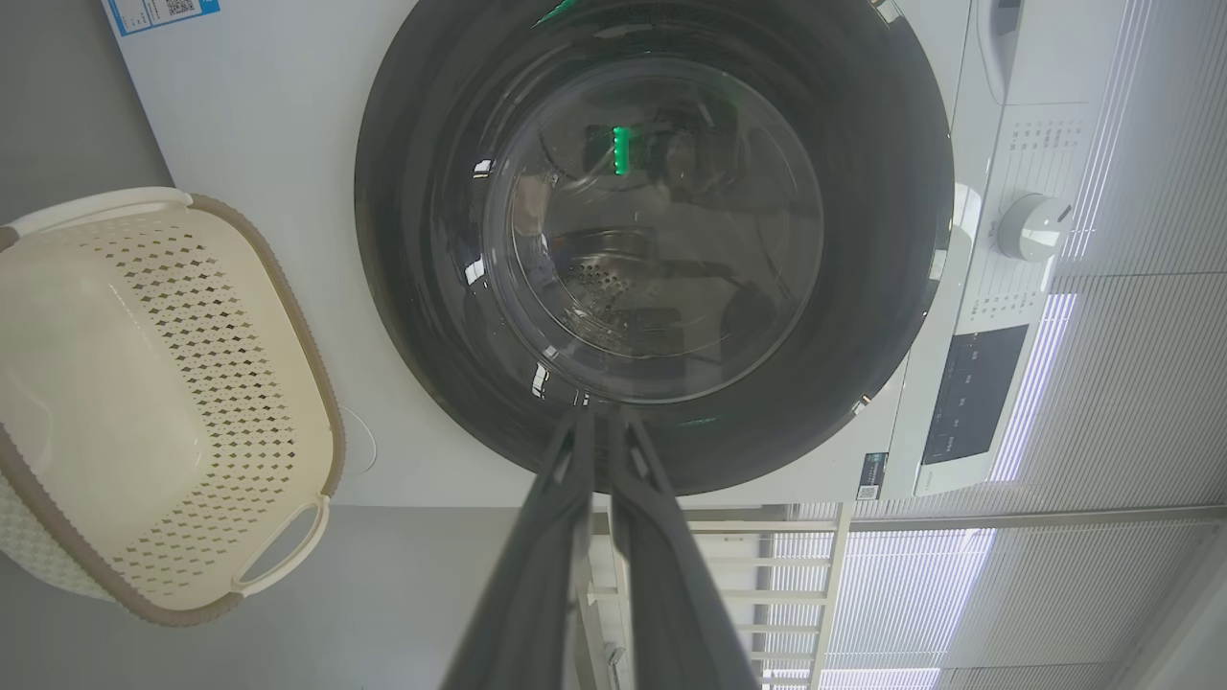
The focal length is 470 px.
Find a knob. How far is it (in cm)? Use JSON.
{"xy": [1030, 224], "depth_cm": 37.3}
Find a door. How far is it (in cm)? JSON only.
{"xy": [423, 287], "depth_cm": 40.4}
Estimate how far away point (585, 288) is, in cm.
44.0
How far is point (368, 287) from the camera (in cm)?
44.7
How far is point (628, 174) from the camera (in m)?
0.392
